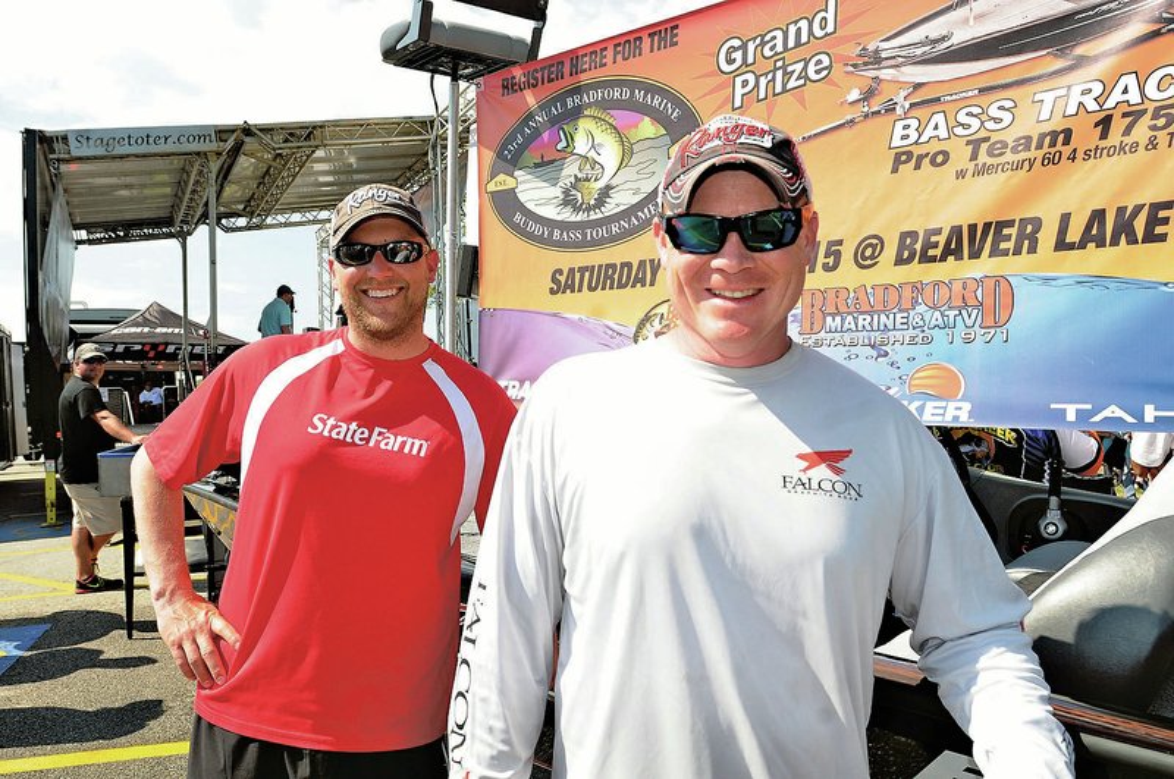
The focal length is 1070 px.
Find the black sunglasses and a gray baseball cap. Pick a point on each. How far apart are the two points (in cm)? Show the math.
Black sunglasses: pixel (744, 225), depth ≈ 118.6 cm
Gray baseball cap: pixel (735, 153), depth ≈ 117.7 cm
Difference in the image plane ≈ 7.9 cm
Depth difference = 118.6 - 117.7 = 0.9 cm
Distance = sqrt(difference in the image plane^2 + depth difference^2) = sqrt(7.9^2 + 0.9^2) = 8.0 cm
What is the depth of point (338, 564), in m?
1.435
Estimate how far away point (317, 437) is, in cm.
146.8
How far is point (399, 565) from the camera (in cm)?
143.7
